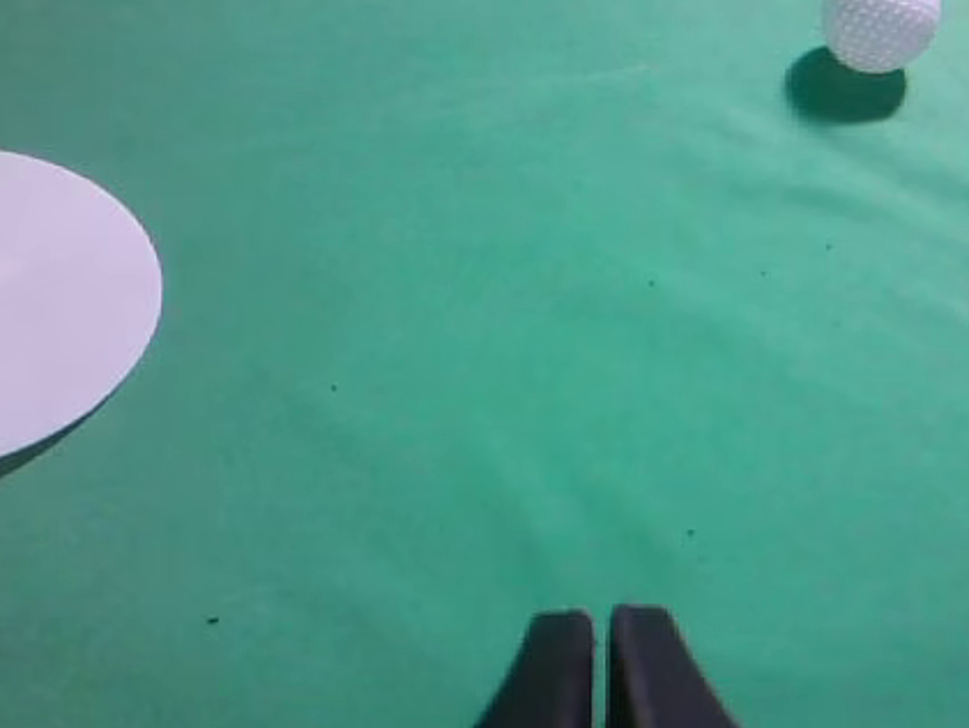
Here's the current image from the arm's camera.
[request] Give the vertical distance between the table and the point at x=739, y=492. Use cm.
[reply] Roughly 0.0 cm.
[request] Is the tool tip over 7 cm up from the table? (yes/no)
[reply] Yes.
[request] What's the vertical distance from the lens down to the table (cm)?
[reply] Roughly 25.2 cm.
